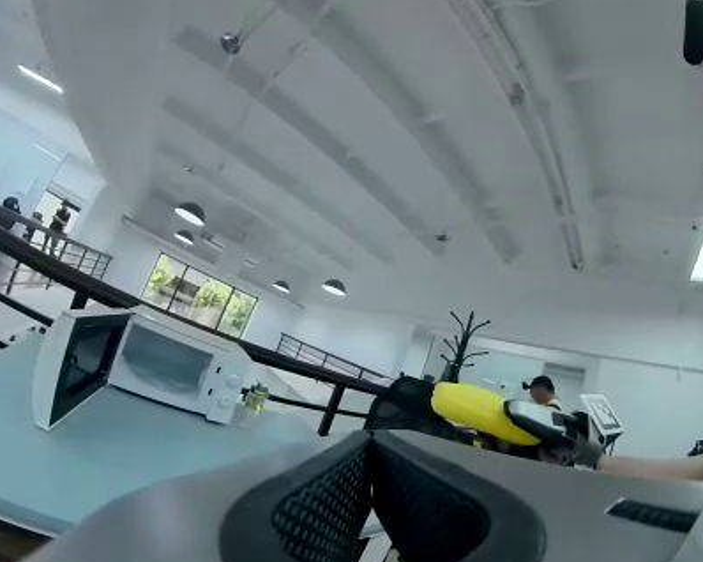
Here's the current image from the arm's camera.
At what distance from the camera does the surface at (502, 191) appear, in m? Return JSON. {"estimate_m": 3.104}
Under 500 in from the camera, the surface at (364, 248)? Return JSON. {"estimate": true}
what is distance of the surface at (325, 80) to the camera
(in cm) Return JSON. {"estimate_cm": 268.0}
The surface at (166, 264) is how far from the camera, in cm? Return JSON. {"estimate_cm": 617.2}
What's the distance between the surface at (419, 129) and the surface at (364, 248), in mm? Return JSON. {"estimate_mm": 3176}
